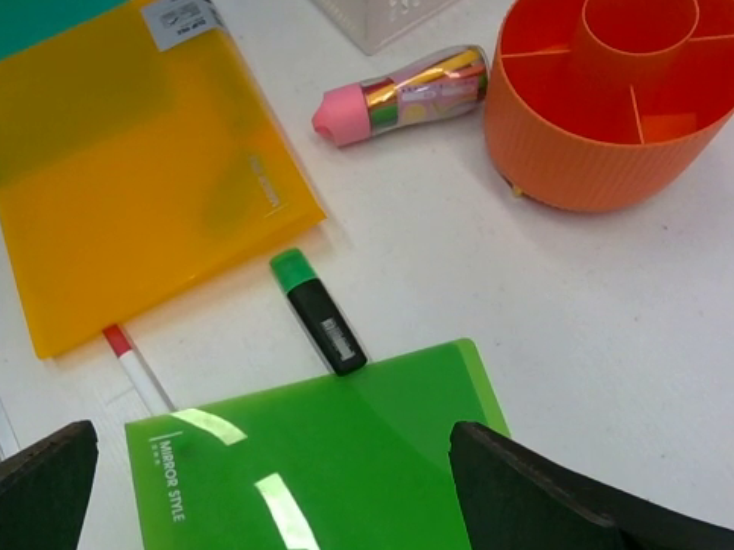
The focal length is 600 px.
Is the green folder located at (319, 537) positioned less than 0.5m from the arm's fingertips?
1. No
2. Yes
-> 2
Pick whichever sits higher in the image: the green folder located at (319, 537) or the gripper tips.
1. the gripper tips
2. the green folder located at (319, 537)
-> 1
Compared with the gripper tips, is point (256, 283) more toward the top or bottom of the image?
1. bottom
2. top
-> 2
